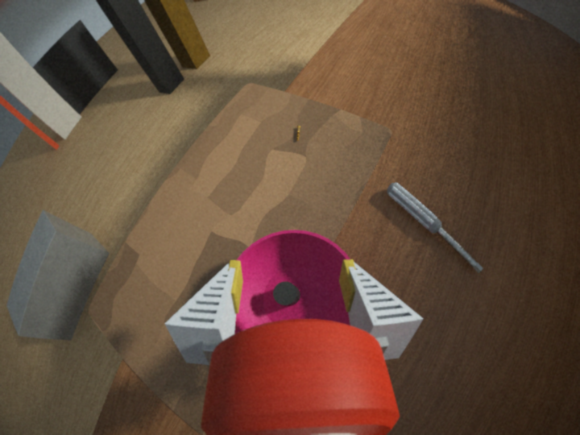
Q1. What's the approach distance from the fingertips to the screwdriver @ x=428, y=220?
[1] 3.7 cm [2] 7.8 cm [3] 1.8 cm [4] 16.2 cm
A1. [2]

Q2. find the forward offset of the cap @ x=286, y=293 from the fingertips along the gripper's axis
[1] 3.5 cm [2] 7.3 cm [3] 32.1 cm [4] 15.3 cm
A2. [1]

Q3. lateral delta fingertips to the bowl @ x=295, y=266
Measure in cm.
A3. 0.7 cm to the right

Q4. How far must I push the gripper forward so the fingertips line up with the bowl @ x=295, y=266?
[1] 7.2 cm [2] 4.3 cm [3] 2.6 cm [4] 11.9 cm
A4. [1]

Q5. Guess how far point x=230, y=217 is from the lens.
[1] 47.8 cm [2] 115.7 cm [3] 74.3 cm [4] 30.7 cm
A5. [4]

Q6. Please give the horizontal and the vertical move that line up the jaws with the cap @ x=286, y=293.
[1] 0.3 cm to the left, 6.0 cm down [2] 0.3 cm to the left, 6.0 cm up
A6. [1]

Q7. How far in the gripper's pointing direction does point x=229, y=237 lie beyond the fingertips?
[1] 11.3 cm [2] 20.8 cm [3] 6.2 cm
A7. [1]

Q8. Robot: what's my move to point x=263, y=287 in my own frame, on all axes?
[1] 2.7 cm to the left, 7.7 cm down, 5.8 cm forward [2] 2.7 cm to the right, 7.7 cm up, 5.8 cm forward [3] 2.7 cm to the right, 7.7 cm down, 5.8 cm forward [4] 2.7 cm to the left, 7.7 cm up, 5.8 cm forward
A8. [1]

